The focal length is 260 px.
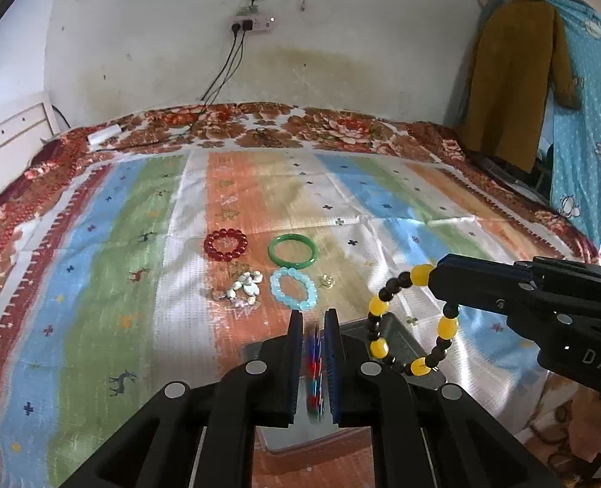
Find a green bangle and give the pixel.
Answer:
(293, 252)

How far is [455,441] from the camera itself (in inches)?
1.62

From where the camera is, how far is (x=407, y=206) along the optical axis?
0.569m

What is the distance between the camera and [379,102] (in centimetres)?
110.7

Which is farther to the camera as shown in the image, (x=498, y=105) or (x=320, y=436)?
(x=498, y=105)

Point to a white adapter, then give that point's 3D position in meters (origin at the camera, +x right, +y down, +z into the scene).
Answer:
(104, 134), at (-0.754, -0.425, 0.733)

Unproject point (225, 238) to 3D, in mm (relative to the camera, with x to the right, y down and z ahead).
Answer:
(-118, -10, 403)

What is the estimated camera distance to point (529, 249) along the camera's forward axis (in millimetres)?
515

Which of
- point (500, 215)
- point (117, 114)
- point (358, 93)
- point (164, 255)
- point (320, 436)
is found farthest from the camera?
point (358, 93)

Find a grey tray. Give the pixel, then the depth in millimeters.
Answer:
[399,336], 211 millimeters

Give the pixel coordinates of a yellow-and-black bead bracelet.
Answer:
(411, 319)

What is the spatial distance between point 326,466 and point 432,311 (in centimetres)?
23.7

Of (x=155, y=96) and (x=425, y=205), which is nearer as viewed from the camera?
(x=425, y=205)

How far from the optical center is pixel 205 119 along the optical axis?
0.888m

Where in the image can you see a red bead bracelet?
(225,245)

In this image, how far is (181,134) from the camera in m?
0.798

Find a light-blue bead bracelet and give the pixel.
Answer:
(294,290)

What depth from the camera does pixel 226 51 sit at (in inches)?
32.20

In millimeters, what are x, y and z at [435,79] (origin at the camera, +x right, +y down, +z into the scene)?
(700, -891, 1060)

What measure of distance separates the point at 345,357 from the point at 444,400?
0.122ft

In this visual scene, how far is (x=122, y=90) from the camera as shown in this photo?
0.772 m

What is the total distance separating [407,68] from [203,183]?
44.91 inches

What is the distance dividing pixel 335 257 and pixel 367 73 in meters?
1.049
